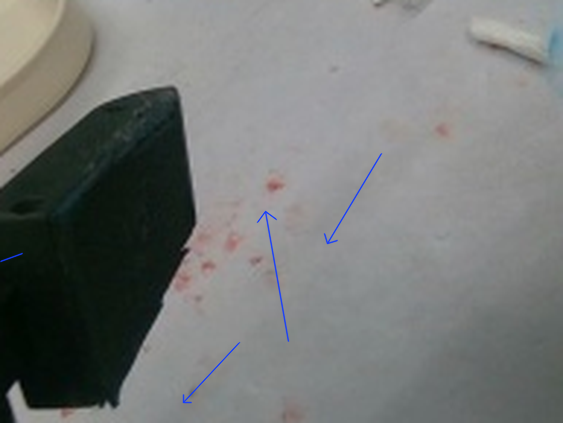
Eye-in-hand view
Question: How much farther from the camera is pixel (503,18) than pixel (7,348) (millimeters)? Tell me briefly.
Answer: Estimated 86mm.

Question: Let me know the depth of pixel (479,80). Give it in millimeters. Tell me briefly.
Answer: Roughly 157mm.

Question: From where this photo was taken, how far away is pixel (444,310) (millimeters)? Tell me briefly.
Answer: I'd estimate 131mm.

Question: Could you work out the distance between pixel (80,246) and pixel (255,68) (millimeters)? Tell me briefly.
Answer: About 126mm apart.

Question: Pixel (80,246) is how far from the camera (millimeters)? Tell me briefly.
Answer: Approximately 77mm.

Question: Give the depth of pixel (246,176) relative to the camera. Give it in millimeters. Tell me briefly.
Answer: Maybe 173mm.

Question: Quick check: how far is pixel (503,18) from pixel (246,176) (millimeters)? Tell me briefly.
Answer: About 82mm.

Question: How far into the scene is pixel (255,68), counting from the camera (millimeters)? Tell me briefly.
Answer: Somewhere near 193mm.

